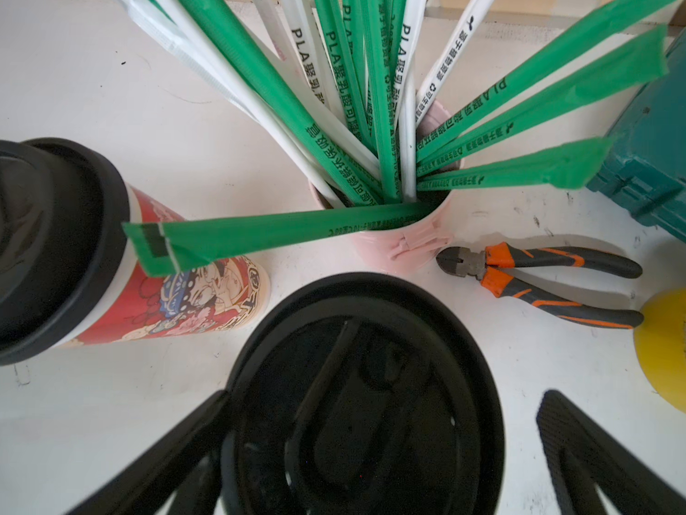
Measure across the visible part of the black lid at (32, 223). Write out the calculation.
True span: about 7.8 cm
Edge pixels: (32, 140), (32, 355)
Span in the image = 355 - 140 = 215 px
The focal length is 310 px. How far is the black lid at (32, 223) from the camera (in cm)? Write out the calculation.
Depth = focal length * true span / span in the image = 310 * 7.8 / 215 = 11.2 cm
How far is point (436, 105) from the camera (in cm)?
18.4
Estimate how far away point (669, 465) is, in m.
0.221
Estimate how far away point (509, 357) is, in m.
0.250
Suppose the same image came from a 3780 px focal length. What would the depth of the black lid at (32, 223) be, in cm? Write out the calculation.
Depth = focal length * true span / span in the image = 3780 * 7.8 / 215 = 137.1 cm
